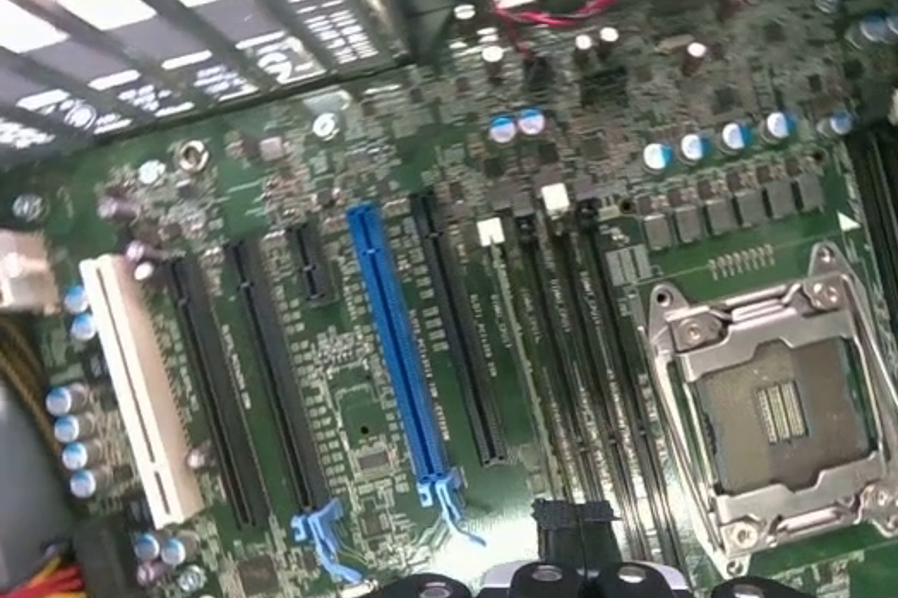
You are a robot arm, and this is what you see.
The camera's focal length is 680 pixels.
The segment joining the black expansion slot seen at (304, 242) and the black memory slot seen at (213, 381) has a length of 2.1 in.
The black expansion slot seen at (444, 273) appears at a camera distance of 8.4 in.
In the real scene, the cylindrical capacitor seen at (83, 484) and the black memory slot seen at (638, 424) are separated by 7.1 in, point to point.
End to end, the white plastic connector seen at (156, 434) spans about 3.4 in.
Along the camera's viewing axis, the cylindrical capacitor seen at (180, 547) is 8.5 in out.
